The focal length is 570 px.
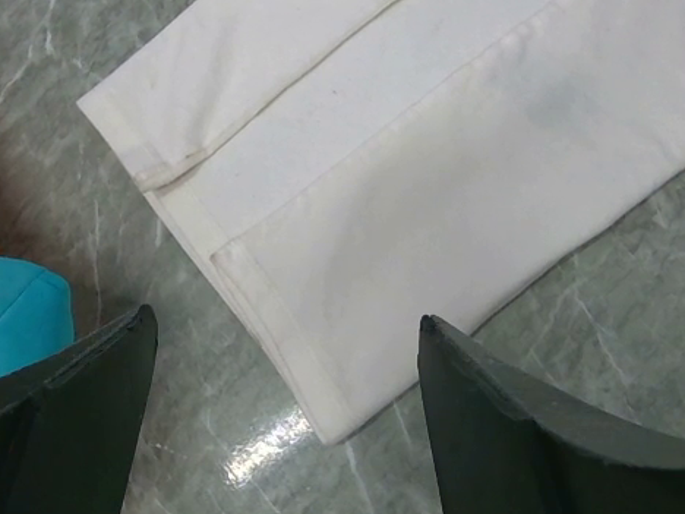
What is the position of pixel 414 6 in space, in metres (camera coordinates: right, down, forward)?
(0.042, -0.146, 0.337)

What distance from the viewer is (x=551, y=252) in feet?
0.943

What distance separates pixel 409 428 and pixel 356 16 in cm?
23.6

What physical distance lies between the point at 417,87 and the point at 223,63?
122mm

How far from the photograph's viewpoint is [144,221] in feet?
1.132

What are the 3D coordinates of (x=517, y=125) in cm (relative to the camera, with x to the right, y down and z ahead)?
(9.1, -6.9, 30.6)

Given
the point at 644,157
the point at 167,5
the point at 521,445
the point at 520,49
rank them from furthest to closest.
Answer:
the point at 167,5 → the point at 520,49 → the point at 644,157 → the point at 521,445

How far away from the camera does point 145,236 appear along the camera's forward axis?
1.123 ft

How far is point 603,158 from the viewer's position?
293 mm

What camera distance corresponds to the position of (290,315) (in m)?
0.304

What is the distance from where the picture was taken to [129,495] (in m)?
0.307

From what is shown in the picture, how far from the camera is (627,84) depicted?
0.299 m

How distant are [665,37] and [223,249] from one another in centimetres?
25.8

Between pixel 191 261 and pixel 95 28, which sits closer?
pixel 191 261

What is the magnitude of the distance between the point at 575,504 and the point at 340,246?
251 millimetres

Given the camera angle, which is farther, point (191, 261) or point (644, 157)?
point (191, 261)

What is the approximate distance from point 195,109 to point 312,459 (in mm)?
216

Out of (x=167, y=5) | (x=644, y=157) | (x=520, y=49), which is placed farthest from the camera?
(x=167, y=5)

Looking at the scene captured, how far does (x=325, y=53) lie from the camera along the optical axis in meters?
0.341

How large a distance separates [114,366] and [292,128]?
242 mm

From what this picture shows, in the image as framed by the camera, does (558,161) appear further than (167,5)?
No

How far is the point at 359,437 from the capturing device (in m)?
0.290

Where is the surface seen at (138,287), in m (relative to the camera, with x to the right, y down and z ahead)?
(-0.122, 0.018, 0.335)
